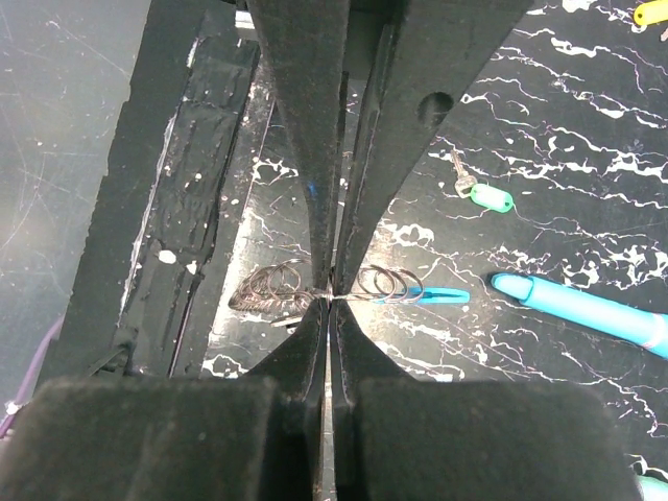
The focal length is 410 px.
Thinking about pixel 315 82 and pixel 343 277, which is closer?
pixel 315 82

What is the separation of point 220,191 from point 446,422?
435 mm

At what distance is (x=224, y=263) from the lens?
17.13 inches

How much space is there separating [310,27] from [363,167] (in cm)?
3.9

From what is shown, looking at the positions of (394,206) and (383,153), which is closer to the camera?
(383,153)

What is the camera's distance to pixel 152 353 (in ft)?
1.41

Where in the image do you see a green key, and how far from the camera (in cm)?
(485, 194), 43.7 cm

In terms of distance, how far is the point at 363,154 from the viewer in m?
0.11

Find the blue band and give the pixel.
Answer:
(438,295)

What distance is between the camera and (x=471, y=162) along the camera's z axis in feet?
1.45

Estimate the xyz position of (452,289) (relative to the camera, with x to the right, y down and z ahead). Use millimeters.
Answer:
(125, 37, 434)

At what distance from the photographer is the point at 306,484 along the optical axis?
0.211ft

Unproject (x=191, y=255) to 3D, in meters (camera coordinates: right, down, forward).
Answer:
(-0.152, 0.001, 0.433)

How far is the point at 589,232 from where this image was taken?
0.45 metres

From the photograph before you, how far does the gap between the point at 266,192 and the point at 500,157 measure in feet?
0.84

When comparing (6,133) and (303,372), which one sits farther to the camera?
(6,133)

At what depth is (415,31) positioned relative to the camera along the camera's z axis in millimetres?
79

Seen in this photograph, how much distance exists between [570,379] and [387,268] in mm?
238

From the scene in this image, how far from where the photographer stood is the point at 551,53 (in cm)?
44.7
